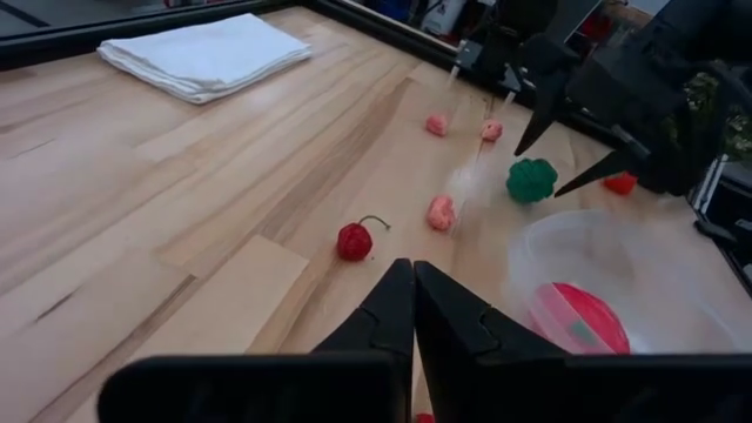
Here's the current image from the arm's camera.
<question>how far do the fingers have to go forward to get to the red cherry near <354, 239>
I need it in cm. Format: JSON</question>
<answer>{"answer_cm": 15.4}</answer>
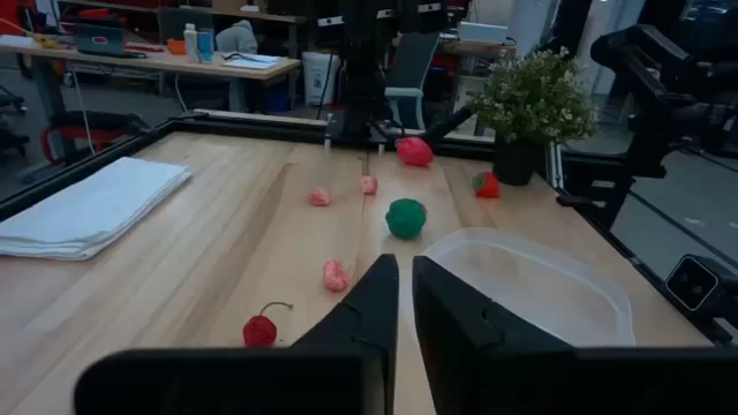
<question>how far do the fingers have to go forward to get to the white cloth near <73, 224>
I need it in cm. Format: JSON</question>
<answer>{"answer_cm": 27.6}</answer>
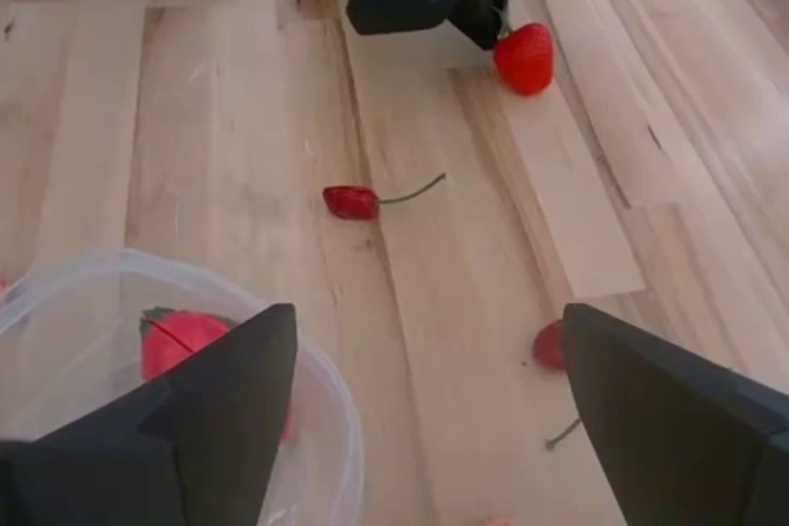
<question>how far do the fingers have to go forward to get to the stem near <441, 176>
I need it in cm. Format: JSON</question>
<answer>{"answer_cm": 21.3}</answer>
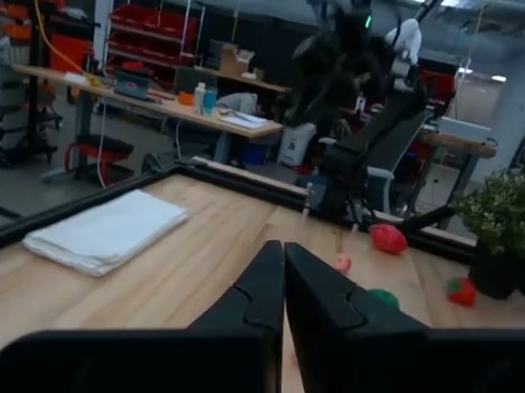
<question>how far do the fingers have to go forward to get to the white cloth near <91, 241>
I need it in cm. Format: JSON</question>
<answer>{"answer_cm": 31.4}</answer>
